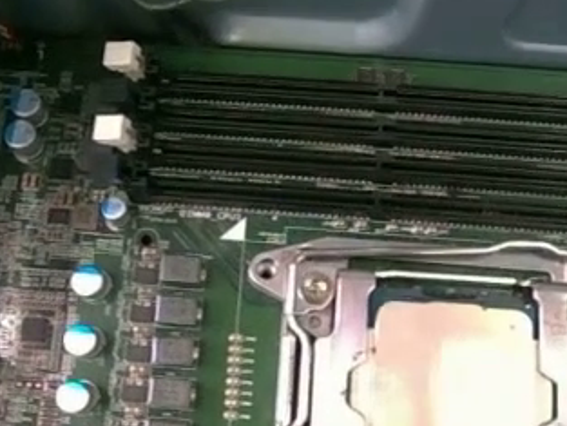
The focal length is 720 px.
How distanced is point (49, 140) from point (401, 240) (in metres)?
0.099

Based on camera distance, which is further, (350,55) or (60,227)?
(350,55)

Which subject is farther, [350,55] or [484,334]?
[350,55]

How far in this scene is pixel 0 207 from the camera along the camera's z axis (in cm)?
19.1

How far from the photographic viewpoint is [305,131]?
197mm

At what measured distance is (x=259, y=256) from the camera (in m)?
0.188

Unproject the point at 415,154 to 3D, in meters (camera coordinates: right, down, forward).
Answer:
(0.035, -0.015, 0.198)

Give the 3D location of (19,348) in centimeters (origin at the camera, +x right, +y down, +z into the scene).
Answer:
(-6.9, 3.5, 18.0)

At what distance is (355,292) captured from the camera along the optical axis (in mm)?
181

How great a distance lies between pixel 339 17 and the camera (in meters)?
0.202

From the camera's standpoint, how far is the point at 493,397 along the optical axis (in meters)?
0.174

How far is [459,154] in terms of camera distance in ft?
0.657

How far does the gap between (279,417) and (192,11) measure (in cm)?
11.0

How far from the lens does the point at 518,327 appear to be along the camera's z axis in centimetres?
17.9

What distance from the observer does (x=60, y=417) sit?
0.175 m

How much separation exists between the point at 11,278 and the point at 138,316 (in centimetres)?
3.6

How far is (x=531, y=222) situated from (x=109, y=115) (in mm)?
113

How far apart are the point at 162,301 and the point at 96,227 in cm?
2.9

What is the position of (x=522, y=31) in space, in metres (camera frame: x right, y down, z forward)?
(0.062, -0.047, 0.197)

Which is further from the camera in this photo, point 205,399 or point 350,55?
point 350,55

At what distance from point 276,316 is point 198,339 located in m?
0.021
